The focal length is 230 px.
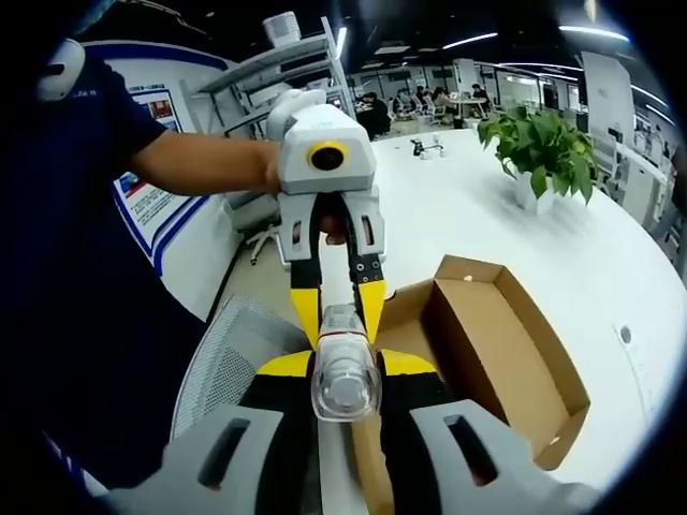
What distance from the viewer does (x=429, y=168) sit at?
86.4 cm

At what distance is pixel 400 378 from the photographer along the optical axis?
0.254 feet

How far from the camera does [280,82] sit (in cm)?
275.0

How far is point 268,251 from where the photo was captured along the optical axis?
2.124 metres

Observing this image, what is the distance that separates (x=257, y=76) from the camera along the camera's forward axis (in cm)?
235.7

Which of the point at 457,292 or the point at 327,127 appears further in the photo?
the point at 457,292

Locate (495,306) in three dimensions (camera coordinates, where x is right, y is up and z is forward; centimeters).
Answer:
(23.6, -8.2, 28.9)

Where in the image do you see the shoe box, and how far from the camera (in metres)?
(505, 343), 0.227 metres

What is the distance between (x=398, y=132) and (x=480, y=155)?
409.3cm

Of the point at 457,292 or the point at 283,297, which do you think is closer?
the point at 457,292

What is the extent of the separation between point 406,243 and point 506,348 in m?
0.353

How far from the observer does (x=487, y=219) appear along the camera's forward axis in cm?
51.9

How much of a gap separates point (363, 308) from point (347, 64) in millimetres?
6642

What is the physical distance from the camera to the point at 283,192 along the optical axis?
7.31 inches

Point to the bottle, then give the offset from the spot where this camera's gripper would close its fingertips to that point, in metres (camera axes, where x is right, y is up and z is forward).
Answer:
(345,359), offset (-0.011, 0.010, -0.038)

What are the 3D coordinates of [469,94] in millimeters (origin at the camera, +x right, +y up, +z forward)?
(3428, 4353, 4327)

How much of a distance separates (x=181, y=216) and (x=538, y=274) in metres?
2.050

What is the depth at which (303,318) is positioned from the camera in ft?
0.504

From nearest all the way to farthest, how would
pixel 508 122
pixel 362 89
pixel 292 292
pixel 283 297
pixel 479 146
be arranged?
pixel 292 292
pixel 508 122
pixel 479 146
pixel 283 297
pixel 362 89
